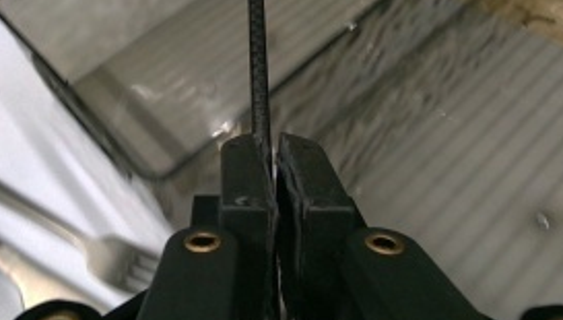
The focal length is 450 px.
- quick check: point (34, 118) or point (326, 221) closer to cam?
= point (326, 221)
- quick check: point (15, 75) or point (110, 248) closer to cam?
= point (110, 248)
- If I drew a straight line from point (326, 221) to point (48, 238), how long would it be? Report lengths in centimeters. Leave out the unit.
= 20.4
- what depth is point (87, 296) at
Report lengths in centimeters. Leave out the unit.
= 21.1
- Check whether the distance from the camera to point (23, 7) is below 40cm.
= Yes
